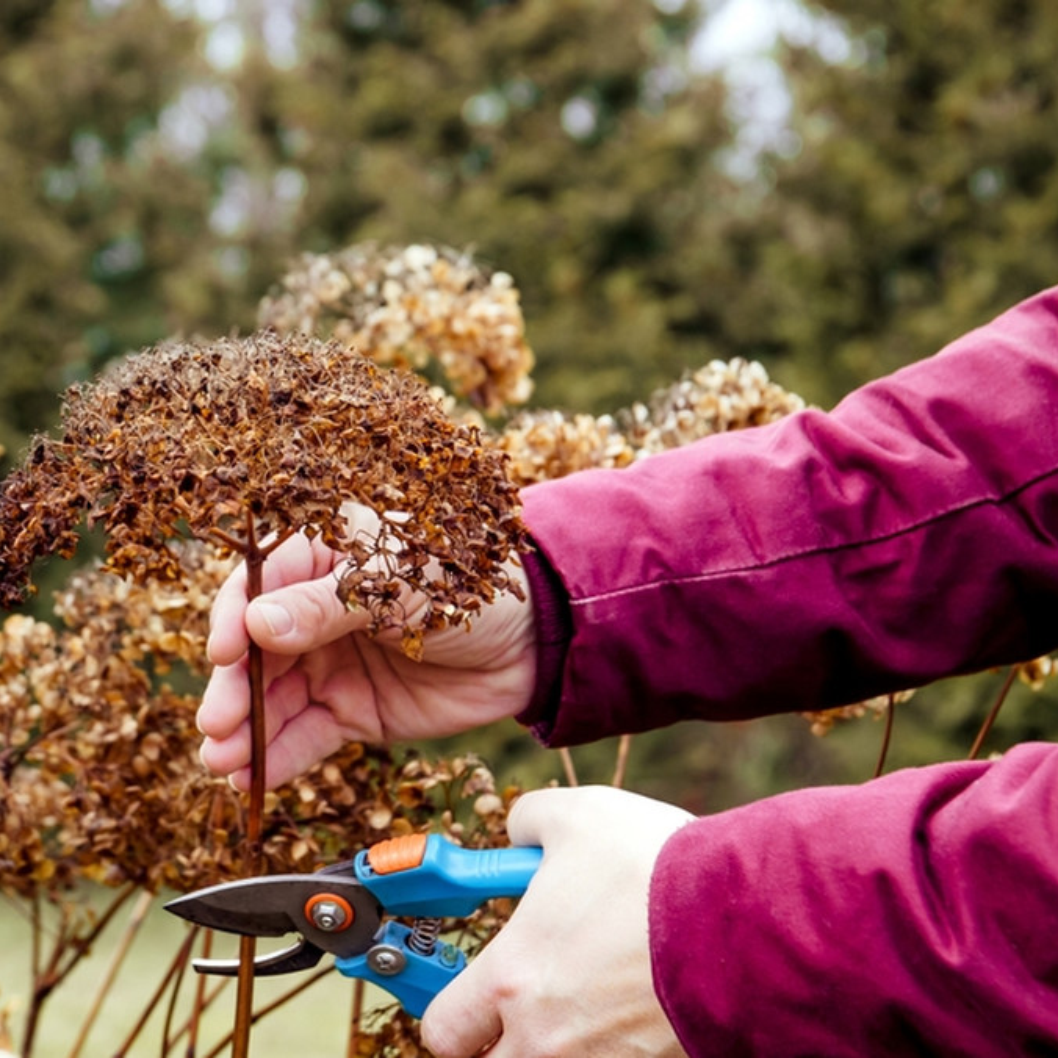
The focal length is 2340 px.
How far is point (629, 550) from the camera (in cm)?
105.8
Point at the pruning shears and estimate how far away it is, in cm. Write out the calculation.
Pixel: (368, 914)
Opposite edges: (169, 910), (526, 888)
Span in pixels = √((526 - 169)² + (910 - 888)²) = 358 px
True span ≈ 14.3 cm
Depth = focal length · true span / span in pixels = 2340 · 14.3 / 358 = 93.5 cm
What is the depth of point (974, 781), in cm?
86.4
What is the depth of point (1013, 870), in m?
0.827
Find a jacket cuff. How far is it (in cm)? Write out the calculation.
Pixel: (546, 642)
Opposite edges: (540, 548), (546, 745)
Span in pixels = √((546 - 540)² + (745 - 548)²) = 197 px
True span ≈ 9.0 cm
Depth = focal length · true span / span in pixels = 2340 · 9.0 / 197 = 106.9 cm
